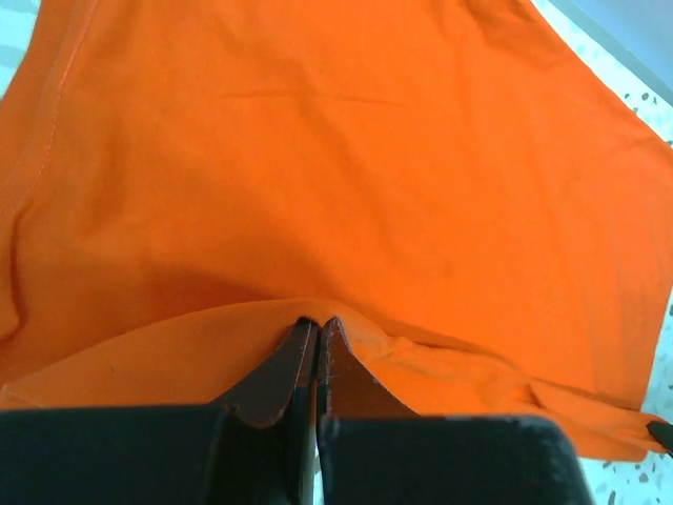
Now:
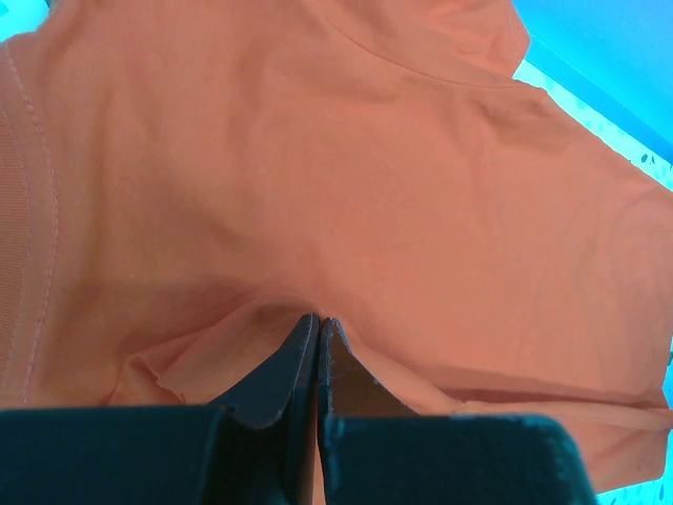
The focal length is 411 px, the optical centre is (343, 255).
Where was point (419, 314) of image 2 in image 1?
[397, 169]
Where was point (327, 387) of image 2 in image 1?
on the gripper
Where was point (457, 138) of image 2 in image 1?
[443, 25]
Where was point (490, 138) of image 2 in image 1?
[476, 34]
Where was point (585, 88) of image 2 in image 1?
[578, 15]
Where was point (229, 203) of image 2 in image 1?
[238, 24]
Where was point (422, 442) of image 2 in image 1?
on the gripper
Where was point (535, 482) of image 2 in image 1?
on the gripper
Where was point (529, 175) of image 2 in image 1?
[515, 78]
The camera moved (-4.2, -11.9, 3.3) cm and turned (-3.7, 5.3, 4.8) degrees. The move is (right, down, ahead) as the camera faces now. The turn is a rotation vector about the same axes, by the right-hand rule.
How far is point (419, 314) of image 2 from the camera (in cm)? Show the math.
In image 1: (397, 169)
Lens distortion: small
Without the rotation = (397, 169) rotated by (3.7, -5.3, -4.8) degrees = (351, 139)
Parallax in y = 139 - 314 = -175 px
Pixels from centre = 139 - 255 = -116 px
Depth = (focal length * move down - pixels from centre * move ahead) / parallax = (411 * (-11.9) - (-116) * 3.3) / (-175) = (-4890.9 - (-382.8)) / (-175) = -4508.1 / (-175) = 25.8 cm
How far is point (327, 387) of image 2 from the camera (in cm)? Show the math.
In image 1: it moves with the camera, so can't triangulate
Estimated depth ~ 8.3 cm
